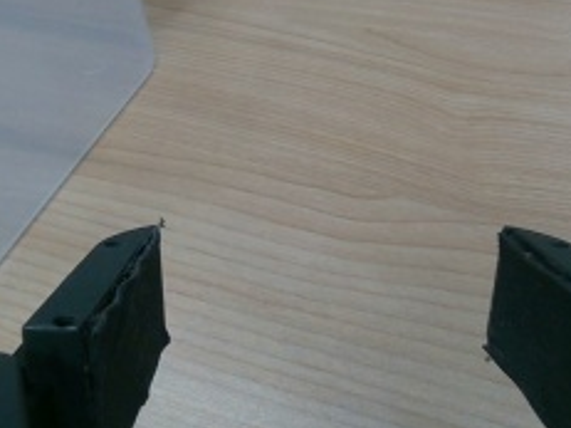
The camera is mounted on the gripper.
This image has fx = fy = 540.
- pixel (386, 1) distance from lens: 27 cm
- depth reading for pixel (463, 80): 23 cm
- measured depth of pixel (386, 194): 19 cm
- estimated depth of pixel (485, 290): 16 cm
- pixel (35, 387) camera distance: 7 cm
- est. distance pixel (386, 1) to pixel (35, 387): 25 cm
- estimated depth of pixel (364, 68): 23 cm
